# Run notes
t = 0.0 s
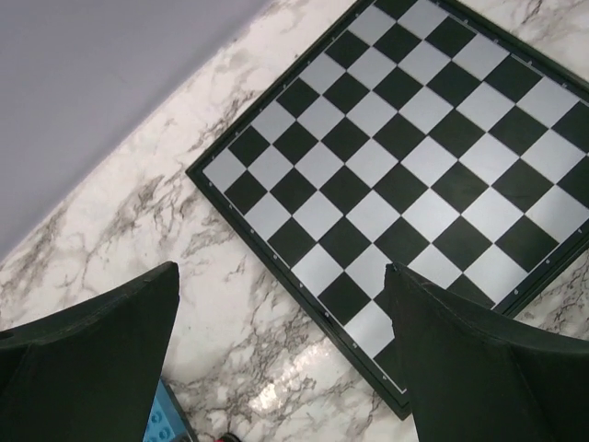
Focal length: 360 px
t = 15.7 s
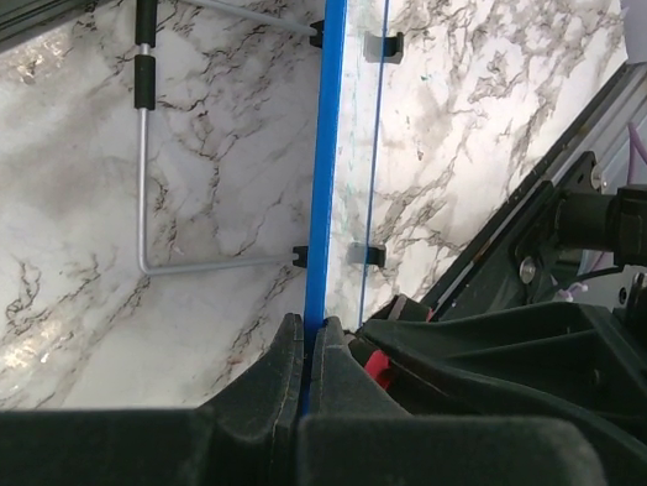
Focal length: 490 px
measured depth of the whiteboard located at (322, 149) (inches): 5.3
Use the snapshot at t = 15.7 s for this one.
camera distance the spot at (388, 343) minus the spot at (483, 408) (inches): 1.3
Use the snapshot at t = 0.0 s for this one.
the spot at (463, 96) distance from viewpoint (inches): 13.1
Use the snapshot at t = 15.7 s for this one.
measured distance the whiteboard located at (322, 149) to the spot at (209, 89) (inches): 6.9
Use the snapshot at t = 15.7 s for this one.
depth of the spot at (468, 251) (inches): 18.2
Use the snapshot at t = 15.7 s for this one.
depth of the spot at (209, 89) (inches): 11.2
